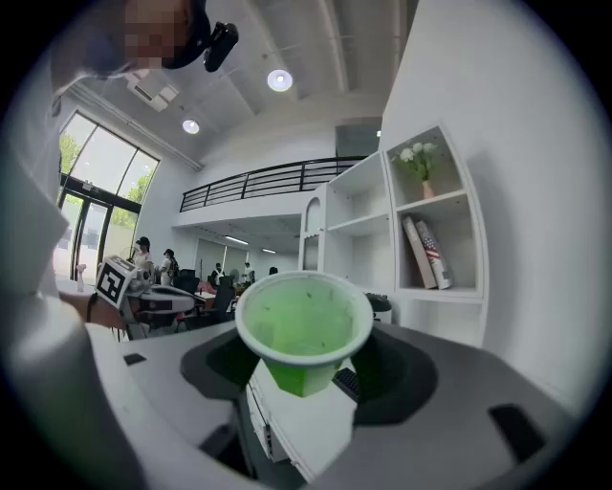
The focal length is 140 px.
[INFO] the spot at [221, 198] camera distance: 360.0 centimeters
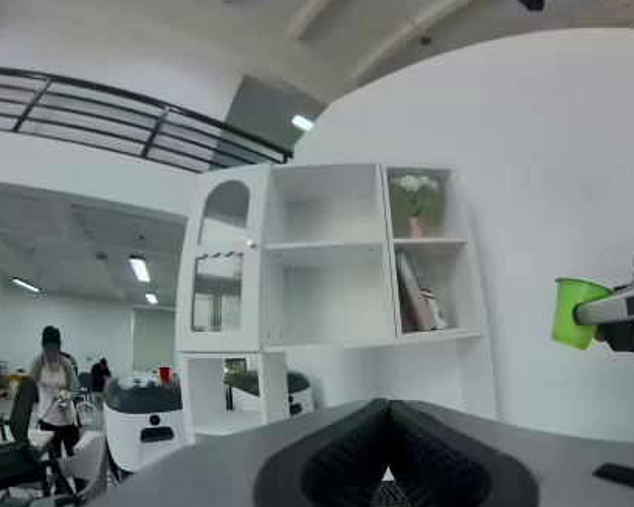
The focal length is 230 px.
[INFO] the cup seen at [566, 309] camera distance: 15.8 centimeters
